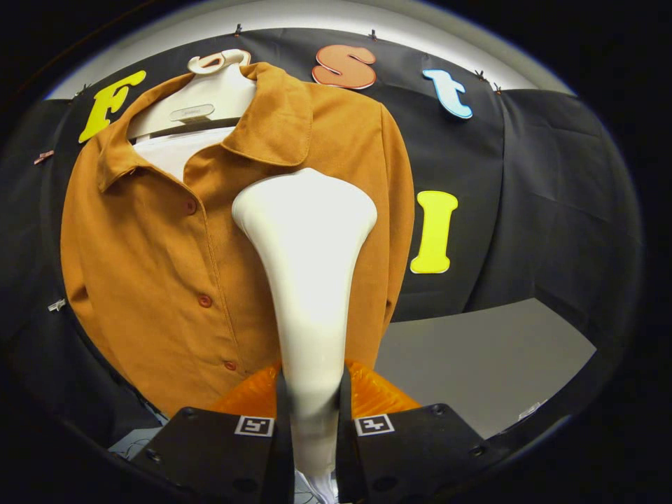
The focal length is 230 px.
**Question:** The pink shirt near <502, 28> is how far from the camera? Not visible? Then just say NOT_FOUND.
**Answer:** NOT_FOUND

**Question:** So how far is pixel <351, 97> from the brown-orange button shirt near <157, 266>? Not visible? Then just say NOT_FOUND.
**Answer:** 275 mm.

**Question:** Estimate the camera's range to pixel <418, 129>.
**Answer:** 608 mm.

